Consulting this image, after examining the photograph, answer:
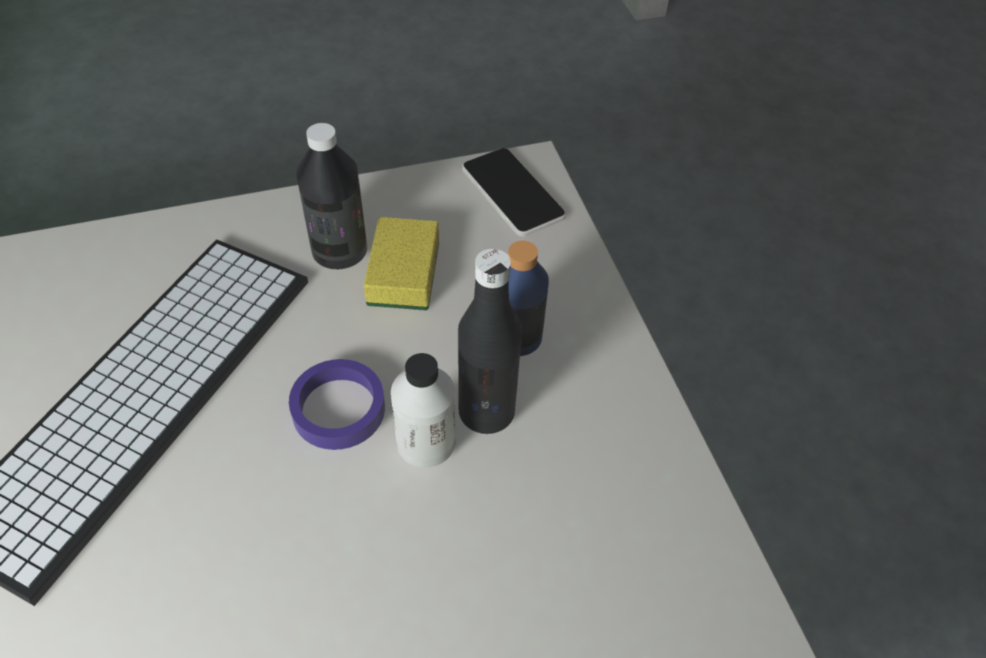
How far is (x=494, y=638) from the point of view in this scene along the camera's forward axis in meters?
0.775

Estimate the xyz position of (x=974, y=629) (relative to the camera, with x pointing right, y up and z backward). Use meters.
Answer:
(0.834, -0.521, -1.510)

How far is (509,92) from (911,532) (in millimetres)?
1488

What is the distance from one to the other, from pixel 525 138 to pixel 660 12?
0.712 metres

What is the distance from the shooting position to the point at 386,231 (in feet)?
3.381

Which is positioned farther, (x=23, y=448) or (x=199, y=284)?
(x=199, y=284)

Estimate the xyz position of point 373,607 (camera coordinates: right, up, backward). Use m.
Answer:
(-0.108, -0.252, -0.789)

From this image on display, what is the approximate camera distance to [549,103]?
237.8 cm

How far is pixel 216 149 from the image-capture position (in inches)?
87.55

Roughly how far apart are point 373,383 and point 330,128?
0.899 feet

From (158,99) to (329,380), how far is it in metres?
1.719

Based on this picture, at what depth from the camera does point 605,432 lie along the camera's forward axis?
2.985 feet

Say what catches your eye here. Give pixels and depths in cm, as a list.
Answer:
- phone (514, 192): 111.9 cm

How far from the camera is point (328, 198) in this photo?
95.0cm

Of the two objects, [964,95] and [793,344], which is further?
[964,95]

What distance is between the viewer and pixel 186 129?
89.39 inches

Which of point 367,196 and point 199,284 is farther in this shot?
point 367,196

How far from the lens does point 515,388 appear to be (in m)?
0.872
